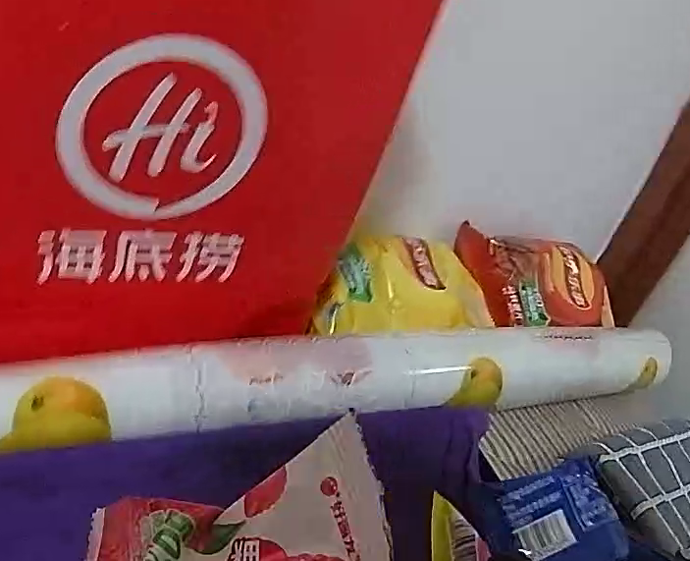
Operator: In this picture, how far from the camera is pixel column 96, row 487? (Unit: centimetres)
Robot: 23.1cm.
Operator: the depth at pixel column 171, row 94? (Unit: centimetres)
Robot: 22.4cm.
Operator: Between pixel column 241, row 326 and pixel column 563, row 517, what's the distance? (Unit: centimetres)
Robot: 20.1cm.
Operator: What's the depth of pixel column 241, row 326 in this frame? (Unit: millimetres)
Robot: 323mm.
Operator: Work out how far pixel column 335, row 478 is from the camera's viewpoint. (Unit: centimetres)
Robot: 10.5cm.
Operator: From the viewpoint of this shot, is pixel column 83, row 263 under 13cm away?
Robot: No.
